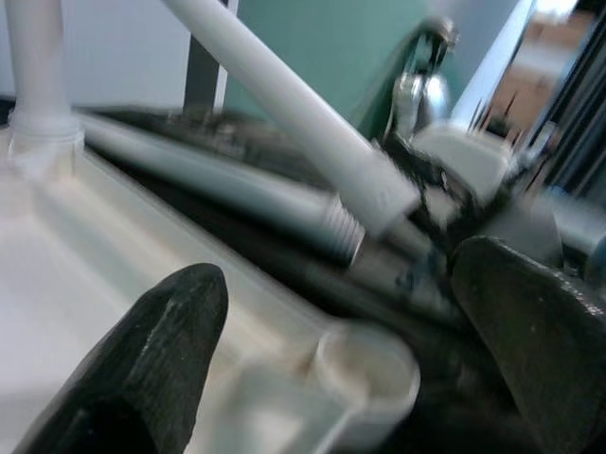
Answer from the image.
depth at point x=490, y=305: 8.7 centimeters
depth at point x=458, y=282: 10.0 centimeters
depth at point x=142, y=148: 40.3 centimeters
